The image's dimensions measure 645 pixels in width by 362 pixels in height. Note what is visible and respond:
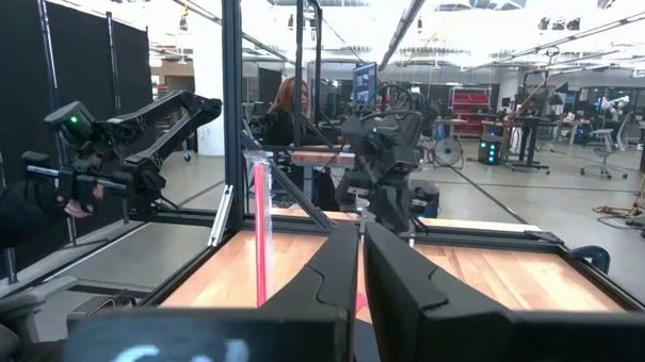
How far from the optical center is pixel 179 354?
1.39 inches

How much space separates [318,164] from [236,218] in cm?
128.6

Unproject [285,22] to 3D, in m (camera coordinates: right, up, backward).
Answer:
(-0.490, 2.085, -4.542)

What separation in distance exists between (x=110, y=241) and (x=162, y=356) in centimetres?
323.1

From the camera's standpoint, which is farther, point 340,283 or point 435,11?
point 435,11

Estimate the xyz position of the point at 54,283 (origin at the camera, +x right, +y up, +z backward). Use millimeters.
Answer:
(-637, -245, -813)

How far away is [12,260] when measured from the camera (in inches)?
84.54

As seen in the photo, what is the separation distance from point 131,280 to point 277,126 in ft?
4.510

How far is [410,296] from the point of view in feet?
0.210

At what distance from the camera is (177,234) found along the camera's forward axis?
297.6cm

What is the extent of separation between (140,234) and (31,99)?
1.289m

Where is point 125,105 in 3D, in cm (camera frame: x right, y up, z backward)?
(-171.6, 65.4, -299.5)

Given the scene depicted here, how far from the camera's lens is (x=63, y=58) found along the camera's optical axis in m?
2.360

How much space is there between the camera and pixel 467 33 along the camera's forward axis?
4577 millimetres

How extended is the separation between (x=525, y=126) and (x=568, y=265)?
4811mm

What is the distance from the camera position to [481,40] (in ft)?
15.069

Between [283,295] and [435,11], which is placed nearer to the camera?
[283,295]

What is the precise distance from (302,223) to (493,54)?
4.783 metres

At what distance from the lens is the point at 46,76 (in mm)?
2242

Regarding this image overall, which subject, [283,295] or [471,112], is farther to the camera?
[471,112]

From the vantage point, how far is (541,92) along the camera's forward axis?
4.702m

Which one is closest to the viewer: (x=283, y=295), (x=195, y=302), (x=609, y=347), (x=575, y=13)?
(x=609, y=347)

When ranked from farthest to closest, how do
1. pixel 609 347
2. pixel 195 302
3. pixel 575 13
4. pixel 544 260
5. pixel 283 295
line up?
pixel 575 13 → pixel 544 260 → pixel 195 302 → pixel 283 295 → pixel 609 347
